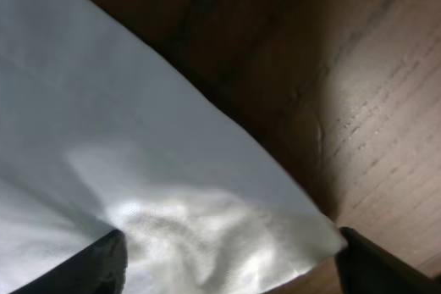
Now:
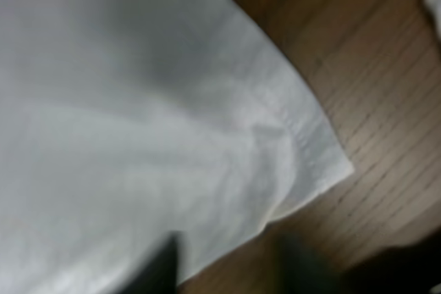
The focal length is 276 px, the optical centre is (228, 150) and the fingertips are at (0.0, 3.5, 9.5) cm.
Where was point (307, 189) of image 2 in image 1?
[282, 272]
